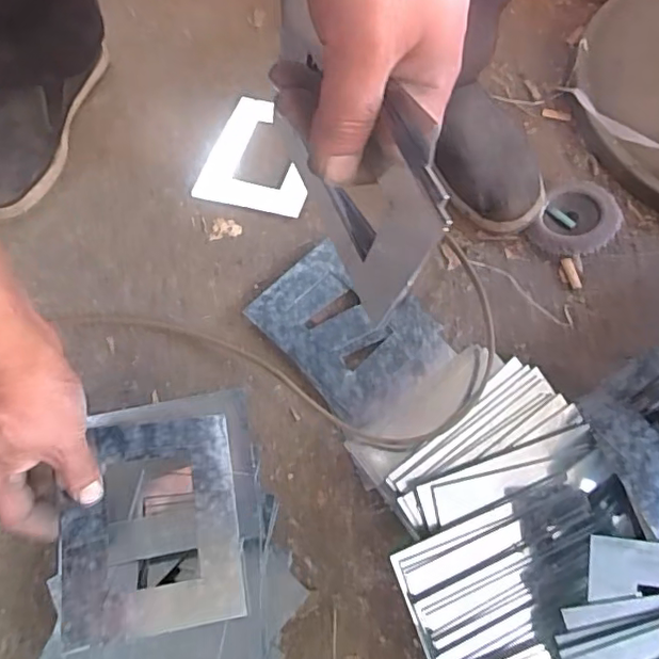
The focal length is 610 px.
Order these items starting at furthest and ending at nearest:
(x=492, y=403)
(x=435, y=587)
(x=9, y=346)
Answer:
(x=492, y=403), (x=435, y=587), (x=9, y=346)

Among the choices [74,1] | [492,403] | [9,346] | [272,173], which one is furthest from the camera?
[272,173]

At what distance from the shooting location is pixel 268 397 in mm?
567

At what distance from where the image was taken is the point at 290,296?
0.596m

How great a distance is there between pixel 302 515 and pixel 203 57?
1.931 ft

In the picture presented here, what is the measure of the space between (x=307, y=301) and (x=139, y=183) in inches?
9.68

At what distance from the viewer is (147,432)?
481mm

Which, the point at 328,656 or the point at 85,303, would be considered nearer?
the point at 328,656

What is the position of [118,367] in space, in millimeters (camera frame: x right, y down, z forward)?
(-200, 36, 593)

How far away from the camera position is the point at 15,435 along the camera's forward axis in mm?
385

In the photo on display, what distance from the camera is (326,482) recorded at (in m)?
0.533

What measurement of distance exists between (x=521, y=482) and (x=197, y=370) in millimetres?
304

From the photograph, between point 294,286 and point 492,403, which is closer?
point 492,403

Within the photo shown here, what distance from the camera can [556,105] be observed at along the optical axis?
0.693m

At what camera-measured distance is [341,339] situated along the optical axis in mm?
579

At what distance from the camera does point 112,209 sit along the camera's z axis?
67.5 cm

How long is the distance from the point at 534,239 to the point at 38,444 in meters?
0.480

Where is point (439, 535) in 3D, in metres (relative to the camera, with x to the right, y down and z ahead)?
(0.083, 0.155, 0.462)

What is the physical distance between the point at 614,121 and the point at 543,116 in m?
0.079

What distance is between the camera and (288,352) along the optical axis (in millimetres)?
575

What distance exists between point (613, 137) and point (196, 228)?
1.496 ft

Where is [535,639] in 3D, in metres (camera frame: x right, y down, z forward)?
(0.148, 0.221, 0.440)

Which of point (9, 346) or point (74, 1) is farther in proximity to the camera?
point (74, 1)
